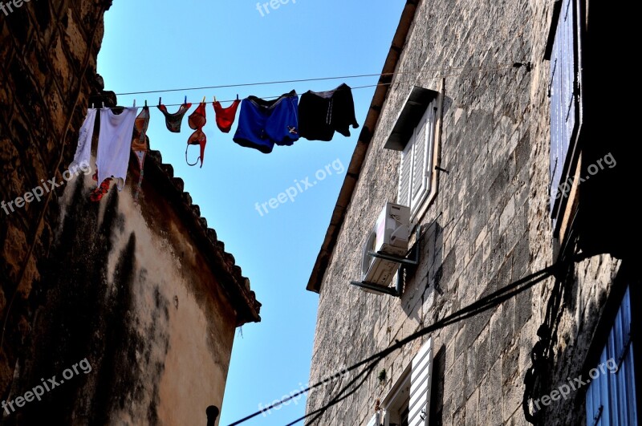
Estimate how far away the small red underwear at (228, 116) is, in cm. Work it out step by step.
Endpoints: (239, 99), (221, 132)
Real span ≈ 31.6 cm
Span in pixels = sqrt((239 - 221)^2 + (132 - 99)^2) = 38 px
Focal length ≈ 1030 px
Distance = focal length * real span / span in pixels = 1030 * 31.6 / 38 = 856.5 cm
